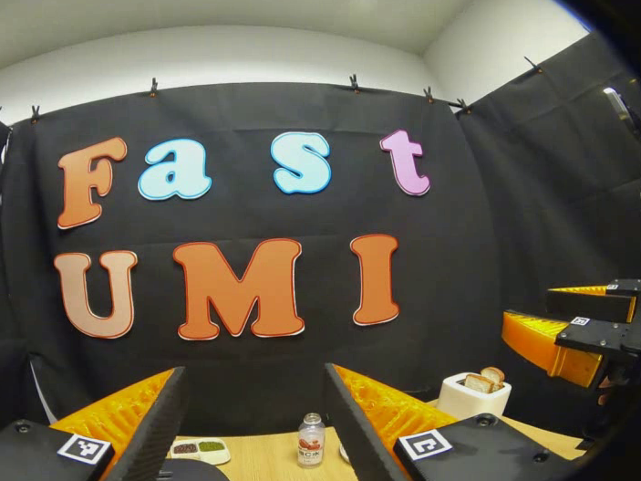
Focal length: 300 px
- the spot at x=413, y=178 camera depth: 90 centimeters
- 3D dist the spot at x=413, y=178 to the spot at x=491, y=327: 61 centimeters
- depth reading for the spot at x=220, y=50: 117 centimeters
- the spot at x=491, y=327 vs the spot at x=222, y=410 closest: The spot at x=222, y=410
